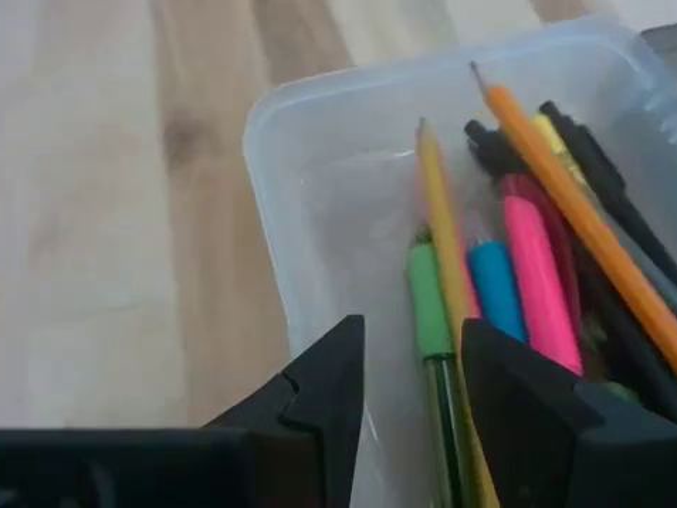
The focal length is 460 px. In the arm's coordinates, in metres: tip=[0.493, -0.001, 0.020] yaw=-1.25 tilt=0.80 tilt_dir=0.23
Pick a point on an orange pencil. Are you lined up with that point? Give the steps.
Orange pencil: pixel (603, 239)
Where the gripper would land, going straight down: (391, 365)
Gap right in the picture ≈ 0.062 m
Gap up in the picture ≈ 0.034 m
Picture right, in the arm's axes = (cos(yaw), sin(yaw)) = (cos(-1.25), sin(-1.25)) = (0.315, -0.949)
Picture up, in the arm's axes = (-sin(yaw), cos(yaw)) = (0.949, 0.315)
Move = gap right · picture right + gap up · picture up = 0.062 · (0.315, -0.949) + 0.034 · (0.949, 0.315) = (0.052, -0.048) m
Goal = tip + move = (0.493, -0.001) + (0.052, -0.048) = (0.545, -0.049) m
Distance to move = √(0.052² + (-0.048)²) = 0.071 m
Lined up (within 0.02 m)? 0.071 ≥ 0.02, so no
